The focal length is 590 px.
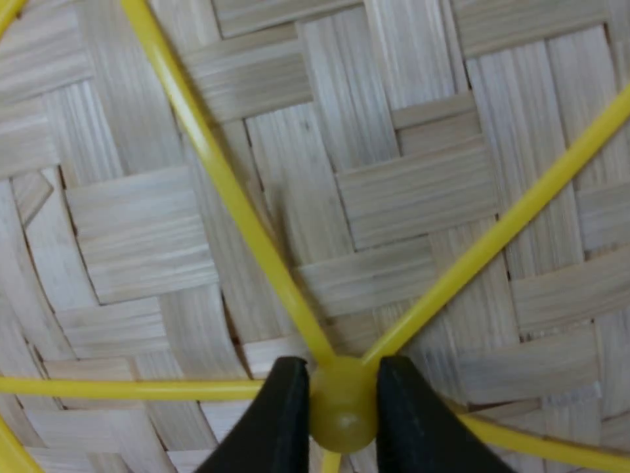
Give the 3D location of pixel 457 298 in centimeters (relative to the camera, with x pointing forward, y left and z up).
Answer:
(12.8, -3.1, -1.3)

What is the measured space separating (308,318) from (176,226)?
35 millimetres

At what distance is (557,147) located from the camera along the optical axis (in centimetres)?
11.7

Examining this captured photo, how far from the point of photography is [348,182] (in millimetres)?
122

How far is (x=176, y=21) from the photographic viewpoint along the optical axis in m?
0.117

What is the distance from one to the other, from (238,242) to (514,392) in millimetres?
68

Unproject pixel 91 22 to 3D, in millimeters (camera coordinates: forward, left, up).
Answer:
(121, 45, 43)

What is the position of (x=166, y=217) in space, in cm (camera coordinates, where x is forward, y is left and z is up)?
(12.8, 3.2, 0.4)

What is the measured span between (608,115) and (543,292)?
0.037m

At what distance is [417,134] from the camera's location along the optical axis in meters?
0.119

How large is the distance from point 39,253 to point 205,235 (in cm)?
3.7

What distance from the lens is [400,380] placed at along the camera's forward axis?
0.332 ft

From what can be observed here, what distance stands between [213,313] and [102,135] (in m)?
0.045

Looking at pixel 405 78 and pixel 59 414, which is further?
pixel 59 414

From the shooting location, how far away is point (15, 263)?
135 millimetres

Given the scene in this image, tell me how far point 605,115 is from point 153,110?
0.090 metres

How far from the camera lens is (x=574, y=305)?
0.125 metres

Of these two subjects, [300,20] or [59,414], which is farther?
[59,414]

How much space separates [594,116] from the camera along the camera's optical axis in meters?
0.116

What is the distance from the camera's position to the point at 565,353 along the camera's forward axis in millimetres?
127
